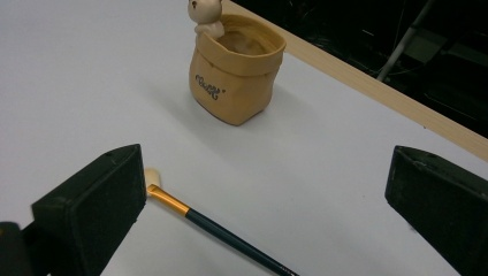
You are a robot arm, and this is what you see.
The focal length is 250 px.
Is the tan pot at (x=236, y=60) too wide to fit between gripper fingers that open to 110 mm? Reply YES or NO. NO
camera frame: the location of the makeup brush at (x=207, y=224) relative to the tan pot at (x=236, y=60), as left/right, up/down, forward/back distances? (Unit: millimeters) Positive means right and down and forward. (-19, 118, -23)
